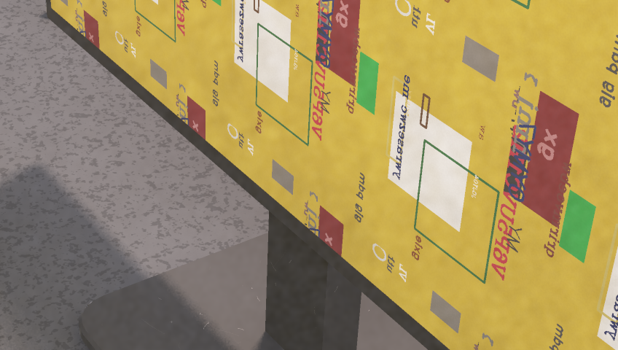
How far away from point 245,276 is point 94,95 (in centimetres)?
26.8

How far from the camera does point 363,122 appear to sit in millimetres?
553

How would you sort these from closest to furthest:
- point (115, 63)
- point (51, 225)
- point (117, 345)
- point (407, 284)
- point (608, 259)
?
point (608, 259), point (407, 284), point (117, 345), point (115, 63), point (51, 225)

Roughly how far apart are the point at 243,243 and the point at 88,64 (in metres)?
0.287

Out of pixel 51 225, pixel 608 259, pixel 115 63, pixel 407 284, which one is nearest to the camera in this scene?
pixel 608 259

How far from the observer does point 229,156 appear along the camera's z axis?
26.40 inches

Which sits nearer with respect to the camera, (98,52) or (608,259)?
(608,259)

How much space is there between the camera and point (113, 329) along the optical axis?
71.7cm

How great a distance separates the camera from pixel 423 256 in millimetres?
545

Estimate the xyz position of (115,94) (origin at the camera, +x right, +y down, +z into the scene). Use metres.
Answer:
(-0.154, -0.064, 0.965)

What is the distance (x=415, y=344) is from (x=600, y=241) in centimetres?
28.3

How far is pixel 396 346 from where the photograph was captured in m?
0.715

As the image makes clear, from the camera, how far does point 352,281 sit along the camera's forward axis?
1.980ft

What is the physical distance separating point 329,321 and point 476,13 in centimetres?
24.6

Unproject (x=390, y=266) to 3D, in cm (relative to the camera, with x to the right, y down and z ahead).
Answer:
(3.8, 4.3, 57.0)

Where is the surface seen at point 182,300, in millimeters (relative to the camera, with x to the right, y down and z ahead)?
(-77, 76, 742)

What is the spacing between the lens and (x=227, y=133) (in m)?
0.665

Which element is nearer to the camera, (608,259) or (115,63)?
(608,259)

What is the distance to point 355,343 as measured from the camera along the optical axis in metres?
0.686

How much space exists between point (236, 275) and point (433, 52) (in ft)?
1.004

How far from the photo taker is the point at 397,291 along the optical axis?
22.50 inches

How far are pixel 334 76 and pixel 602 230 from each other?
0.164 metres
